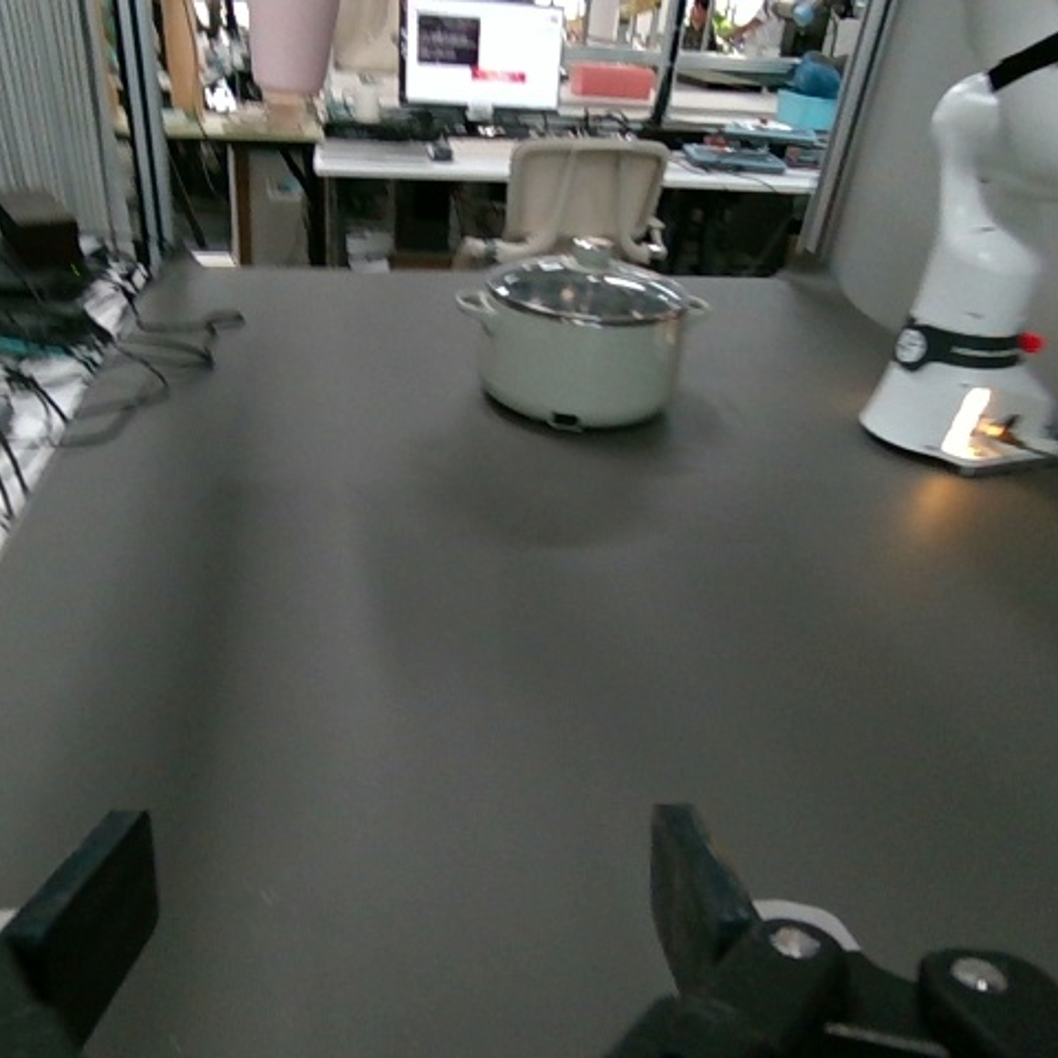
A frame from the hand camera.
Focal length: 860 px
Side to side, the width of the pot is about 10.1 inches.
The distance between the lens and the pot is 35.9 inches.
